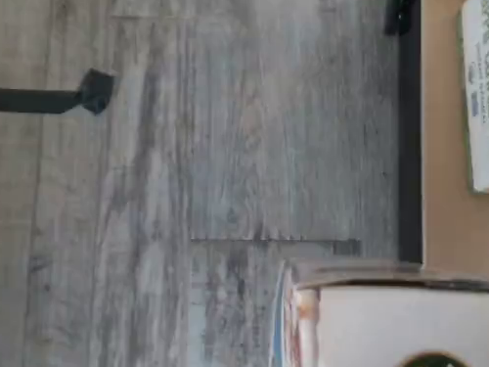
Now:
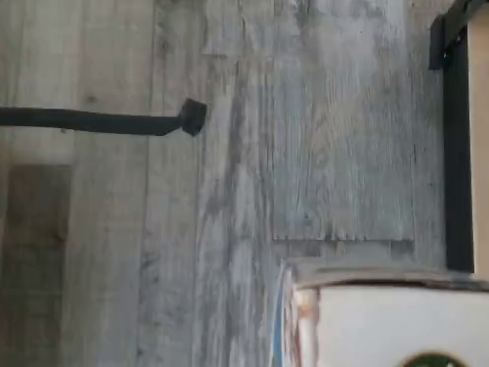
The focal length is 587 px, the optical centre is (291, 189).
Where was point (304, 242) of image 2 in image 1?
[228, 242]
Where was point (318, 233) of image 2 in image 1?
[245, 232]
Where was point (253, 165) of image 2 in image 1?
[169, 150]
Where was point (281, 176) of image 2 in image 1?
[202, 163]
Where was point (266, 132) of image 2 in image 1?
[185, 110]
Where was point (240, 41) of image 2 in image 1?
[156, 0]
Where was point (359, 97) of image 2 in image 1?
[299, 67]
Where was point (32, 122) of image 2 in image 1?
out of view
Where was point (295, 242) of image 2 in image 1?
[218, 242]
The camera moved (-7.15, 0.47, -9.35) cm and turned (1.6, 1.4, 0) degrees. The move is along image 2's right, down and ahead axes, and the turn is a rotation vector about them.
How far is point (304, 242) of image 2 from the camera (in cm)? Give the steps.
Match in image 1: (228, 242)
Lens distortion: small
Corrected for the turn = (228, 242) rotated by (-1.6, -1.4, 0) degrees = (213, 259)
Disparity in x = 213 - 304 = -91 px
Pixels from centre = 213 - 291 = -78 px
Depth = (focal length × move right - pixels from centre × move ahead) / disparity = (587 × (-7.15) - (-78) × (-9.35)) / (-91) = (-4197.05 - 729.3) / (-91) = -4926.35 / (-91) = 54.1 cm
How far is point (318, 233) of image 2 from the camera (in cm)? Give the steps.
Match in image 1: (245, 232)
Lens distortion: small
Corrected for the turn = (245, 232) rotated by (-1.6, -1.4, 0) degrees = (230, 249)
Disparity in x = 230 - 318 = -88 px
Pixels from centre = 230 - 291 = -61 px
Depth = (focal length × move right - pixels from centre × move ahead) / disparity = (587 × (-7.15) - (-61) × (-9.35)) / (-88) = (-4197.05 - 570.35) / (-88) = -4767.4 / (-88) = 54.2 cm
